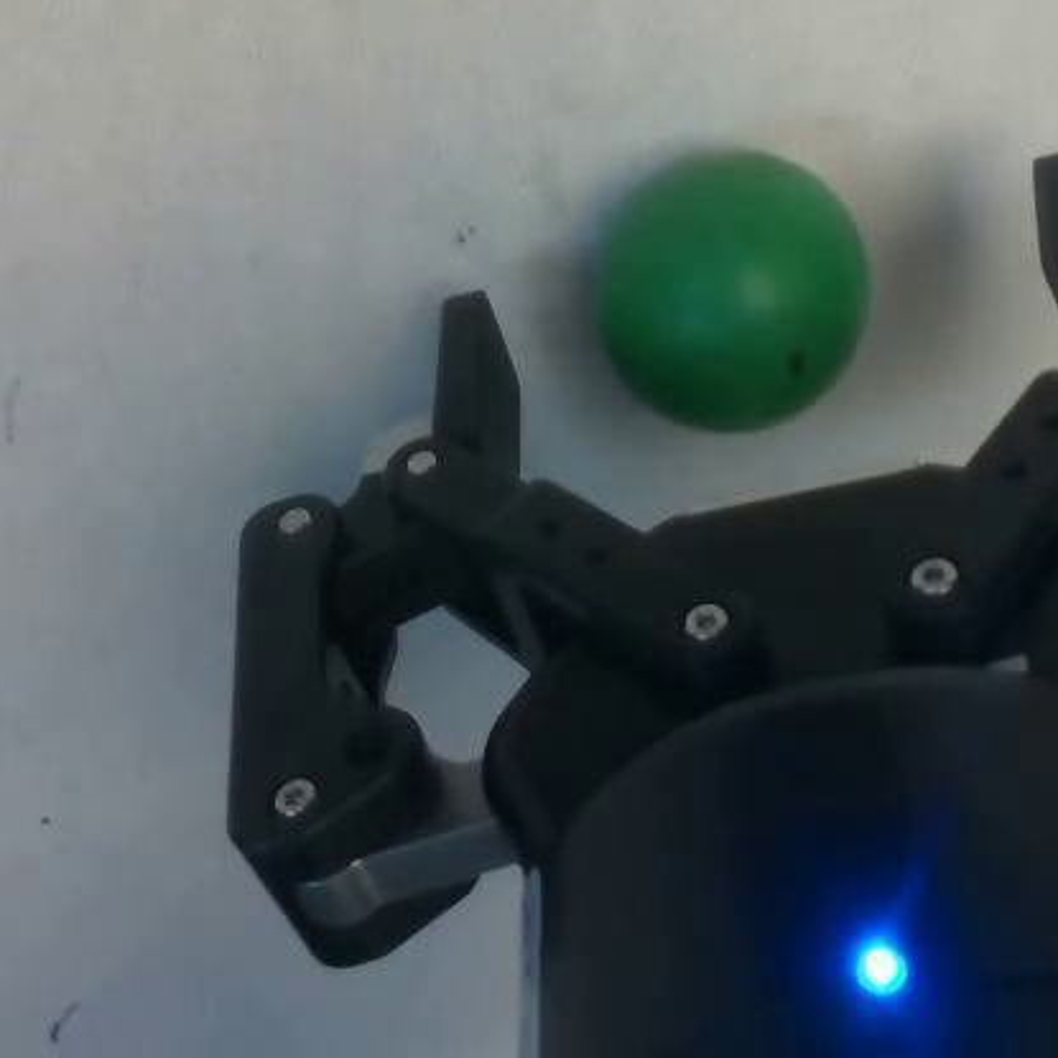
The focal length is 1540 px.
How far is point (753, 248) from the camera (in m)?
0.224
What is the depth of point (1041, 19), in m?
0.246
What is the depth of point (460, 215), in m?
0.252
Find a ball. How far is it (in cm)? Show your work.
Position in the image: (730, 286)
Opposite edges: (592, 290), (870, 290)
Size in the image = 870 - 592 = 278 px
Physical size ≈ 4.2 cm
Distance = focal length * physical size / size in the image = 1540 * 4.2 / 278 = 23.3 cm
